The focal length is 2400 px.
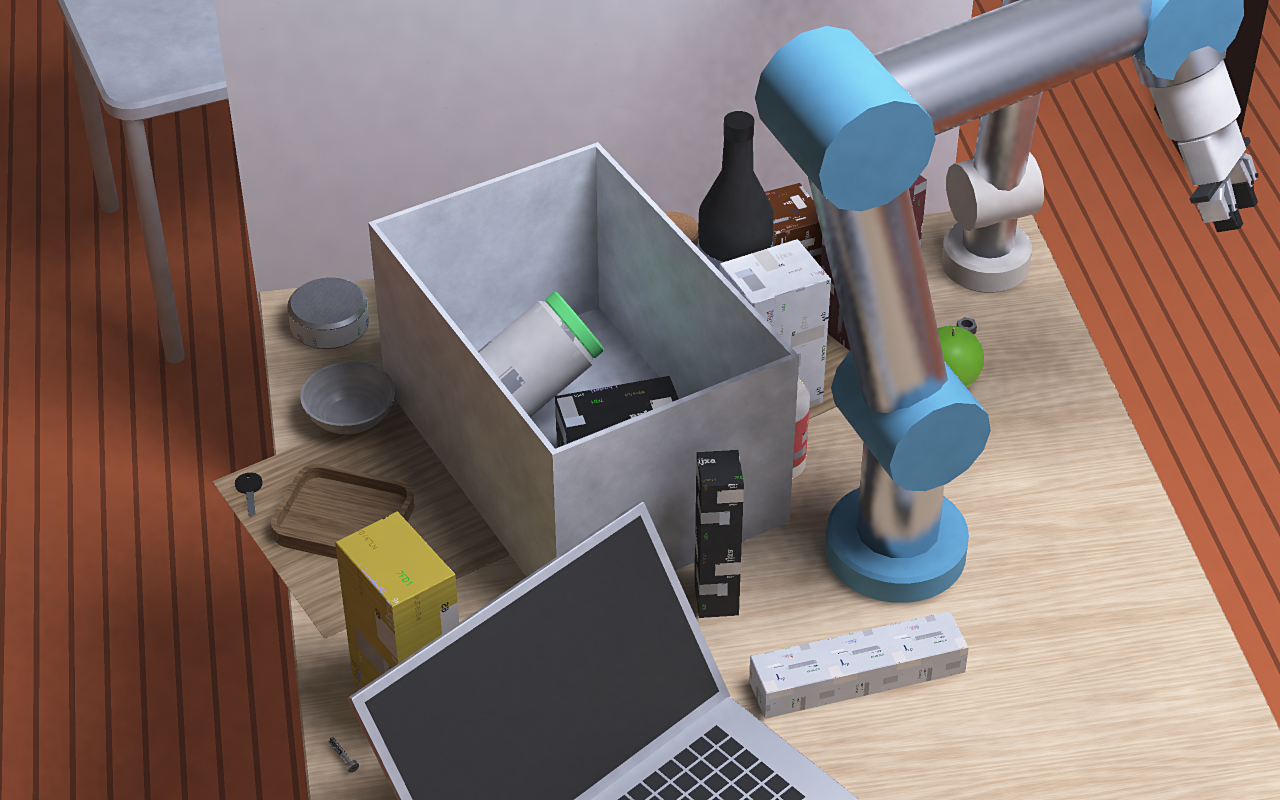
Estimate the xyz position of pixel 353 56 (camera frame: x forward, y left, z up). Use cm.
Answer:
(278.8, 33.3, 39.9)

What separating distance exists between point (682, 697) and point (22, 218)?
1928 mm

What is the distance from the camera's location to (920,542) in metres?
2.279

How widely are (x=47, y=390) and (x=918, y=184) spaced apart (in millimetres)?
1521

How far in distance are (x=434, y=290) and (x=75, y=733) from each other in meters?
0.881

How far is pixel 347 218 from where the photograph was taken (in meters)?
2.946

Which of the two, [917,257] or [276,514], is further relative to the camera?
[276,514]

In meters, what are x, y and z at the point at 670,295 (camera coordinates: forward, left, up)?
(2.423, -0.031, 0.106)

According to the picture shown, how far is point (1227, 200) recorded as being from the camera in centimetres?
220.2

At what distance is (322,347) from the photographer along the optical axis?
8.383ft

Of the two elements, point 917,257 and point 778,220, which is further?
point 778,220

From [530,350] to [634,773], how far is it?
0.458 metres

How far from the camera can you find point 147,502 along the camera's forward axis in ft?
10.721

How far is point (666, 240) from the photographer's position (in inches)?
93.86

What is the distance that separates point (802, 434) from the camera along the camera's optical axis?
7.819 feet

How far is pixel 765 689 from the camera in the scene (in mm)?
2168
